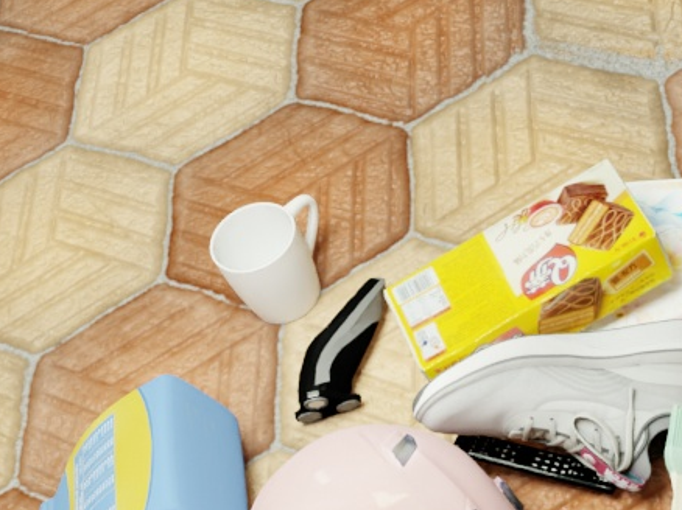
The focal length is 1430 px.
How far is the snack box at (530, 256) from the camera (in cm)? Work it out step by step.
Edge pixels: (413, 352), (648, 218)
Actual size ≈ 23.5 cm
Size in the image = √((648 − 413)² + (352 − 218)²) = 271 px
Distance from the camera = focal length × actual size / size in the image = 1430 × 23.5 / 271 = 124.0 cm
